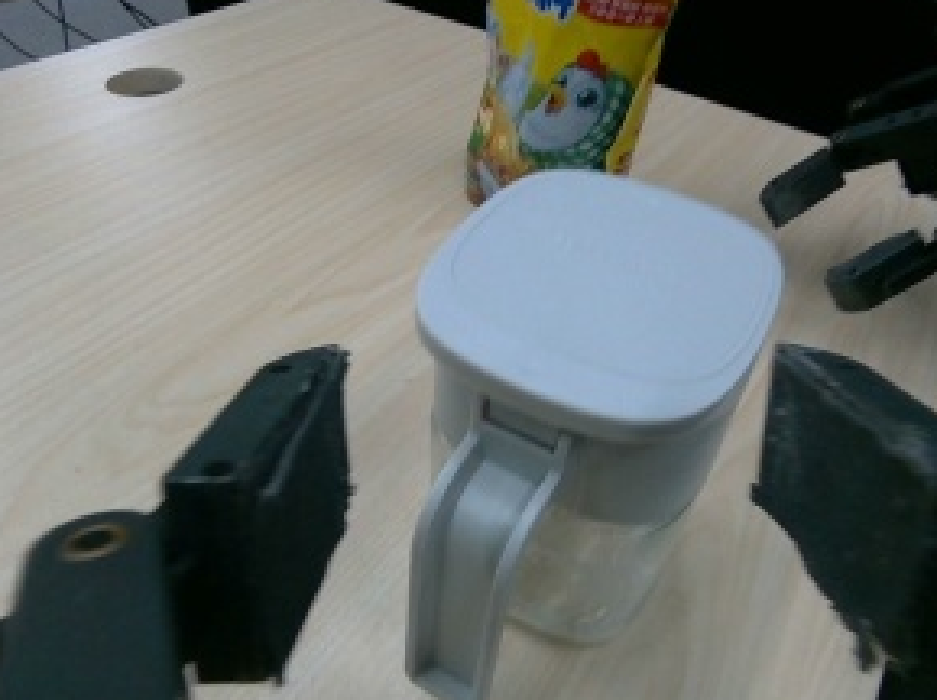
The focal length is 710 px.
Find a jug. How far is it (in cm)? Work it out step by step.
Location: (601, 283)
Edges: (434, 396), (692, 502)
Span in pixels = sqrt((692 - 434)**2 + (502 - 396)**2) = 279 px
True span ~ 6.7 cm
Depth = focal length * true span / span in pixels = 710 * 6.7 / 279 = 17.1 cm
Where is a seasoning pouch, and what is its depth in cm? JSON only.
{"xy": [581, 4], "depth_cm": 29.5}
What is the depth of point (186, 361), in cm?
28.8
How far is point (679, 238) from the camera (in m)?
0.171
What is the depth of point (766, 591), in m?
0.232
